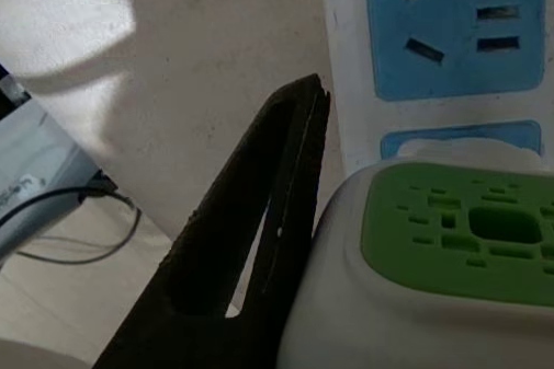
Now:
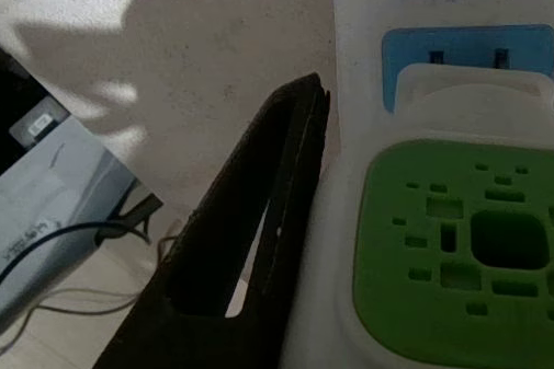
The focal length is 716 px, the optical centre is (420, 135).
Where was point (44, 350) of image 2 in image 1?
[17, 293]
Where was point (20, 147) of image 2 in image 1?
[8, 102]
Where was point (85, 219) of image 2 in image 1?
[70, 180]
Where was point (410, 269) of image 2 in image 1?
on the gripper
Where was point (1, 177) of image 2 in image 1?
out of view
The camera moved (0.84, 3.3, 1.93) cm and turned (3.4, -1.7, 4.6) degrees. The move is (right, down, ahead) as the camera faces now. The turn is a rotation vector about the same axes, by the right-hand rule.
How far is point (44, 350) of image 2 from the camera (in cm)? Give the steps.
In image 1: (17, 293)
Lens distortion: small
Without the rotation = (17, 293) rotated by (-3.4, 1.7, -4.6) degrees = (54, 366)
Shift in y = 366 − 350 = 16 px
Pixels from centre = 366 − 135 = 231 px
Depth = (focal length × move down − pixels from centre × move ahead) ÷ shift = (716 × 3.3 − 231 × 1.93) ÷ 16 = (2362.8 − 445.83) ÷ 16 = 1916.97 ÷ 16 = 119.8 cm
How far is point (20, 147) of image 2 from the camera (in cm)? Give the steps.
In image 1: (8, 102)
Lens distortion: small
Without the rotation = (8, 102) rotated by (-3.4, 1.7, -4.6) degrees = (36, 176)
Shift in y = 176 − 147 = 29 px
Pixels from centre = 176 − 135 = 41 px
Depth = (focal length × move down − pixels from centre × move ahead) ÷ shift = (716 × 3.3 − 41 × 1.93) ÷ 29 = (2362.8 − 79.13) ÷ 29 = 2283.67 ÷ 29 = 78.7 cm
